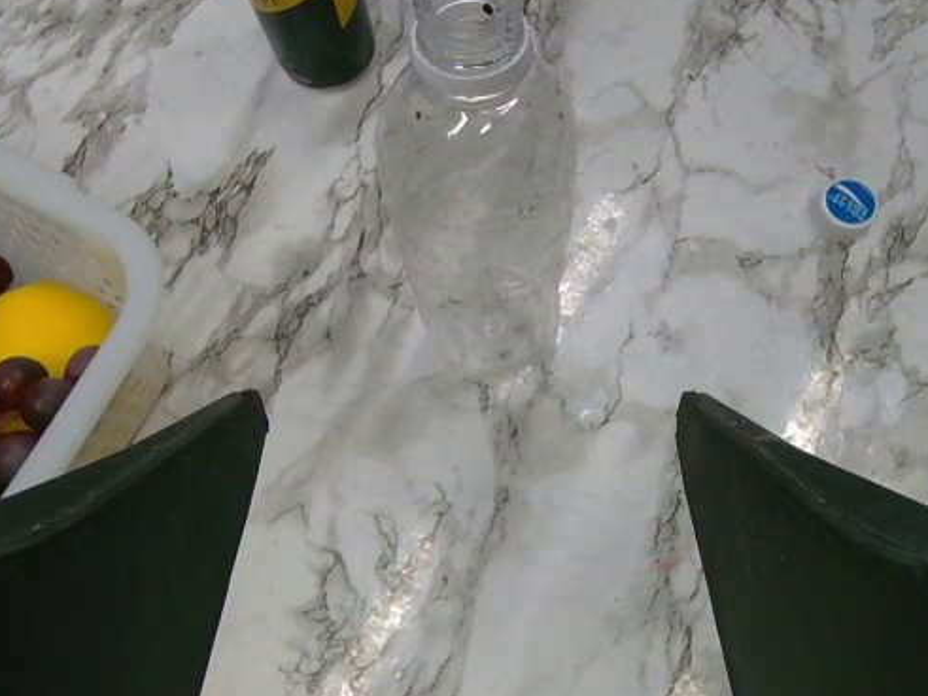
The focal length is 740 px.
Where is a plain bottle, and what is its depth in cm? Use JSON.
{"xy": [477, 216], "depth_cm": 22.2}
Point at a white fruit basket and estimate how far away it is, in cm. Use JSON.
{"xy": [68, 233], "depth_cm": 28.7}
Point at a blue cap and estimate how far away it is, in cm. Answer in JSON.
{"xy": [847, 203], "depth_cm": 37.1}
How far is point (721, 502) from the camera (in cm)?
12.3
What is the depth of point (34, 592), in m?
0.077
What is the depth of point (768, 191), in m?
0.391
